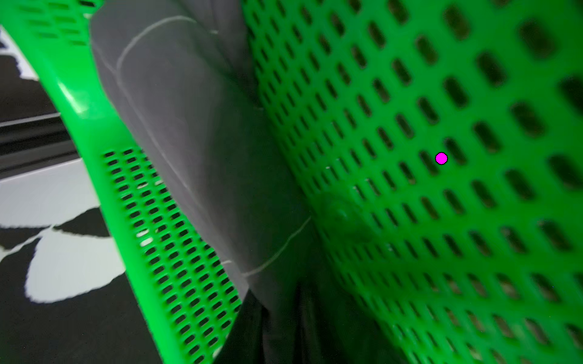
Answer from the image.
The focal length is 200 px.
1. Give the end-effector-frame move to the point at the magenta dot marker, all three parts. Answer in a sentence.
The TCP reaches the point at the magenta dot marker after a tool-frame translation of 1.5 inches to the right, 2.7 inches up and 0.6 inches back.
